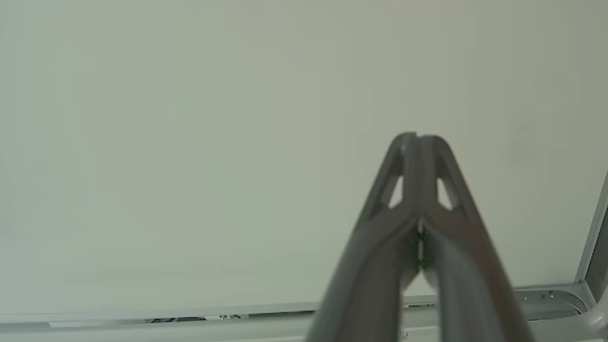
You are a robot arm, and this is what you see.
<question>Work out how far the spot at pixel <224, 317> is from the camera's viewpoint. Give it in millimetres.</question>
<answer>Around 962 millimetres.</answer>
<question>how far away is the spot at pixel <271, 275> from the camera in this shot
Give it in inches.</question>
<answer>I'd say 35.2 inches.</answer>
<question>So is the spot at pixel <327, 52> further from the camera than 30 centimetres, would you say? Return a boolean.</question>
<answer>True</answer>
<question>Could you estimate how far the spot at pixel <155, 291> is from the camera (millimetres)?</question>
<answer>The depth is 935 millimetres.</answer>
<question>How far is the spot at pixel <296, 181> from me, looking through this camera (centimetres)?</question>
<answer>Its depth is about 76.7 centimetres.</answer>
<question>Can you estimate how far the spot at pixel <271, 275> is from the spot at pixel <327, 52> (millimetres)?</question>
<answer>I'd say 439 millimetres.</answer>
